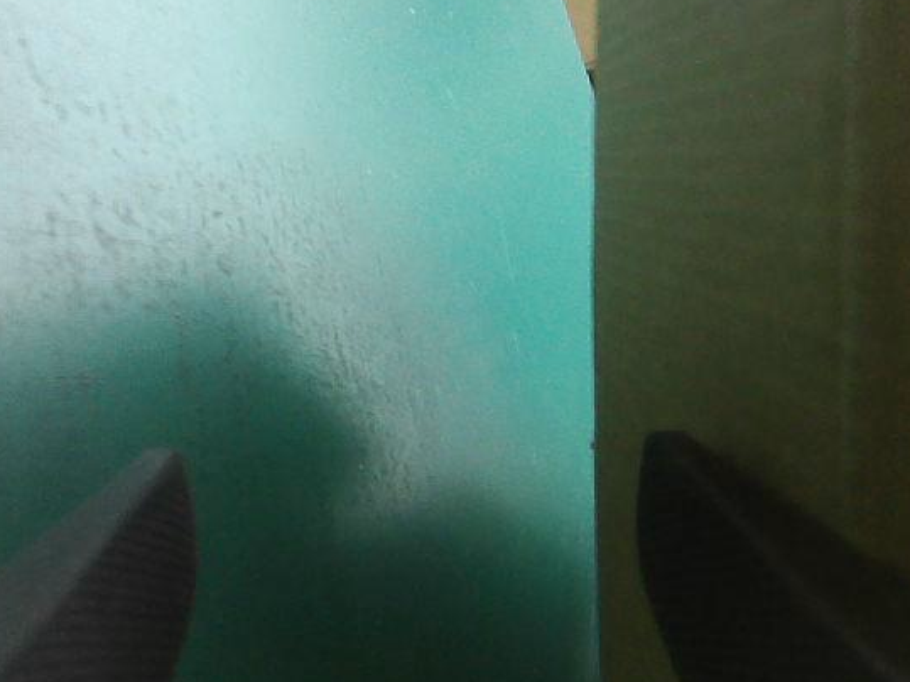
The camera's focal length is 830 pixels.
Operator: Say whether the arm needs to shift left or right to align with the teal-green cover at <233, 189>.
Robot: left
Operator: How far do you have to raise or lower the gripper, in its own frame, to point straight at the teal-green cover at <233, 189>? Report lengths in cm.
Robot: The gripper should go 2.4 centimeters down.
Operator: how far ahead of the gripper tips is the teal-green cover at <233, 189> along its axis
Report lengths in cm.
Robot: 27.5 centimeters along the approach axis.
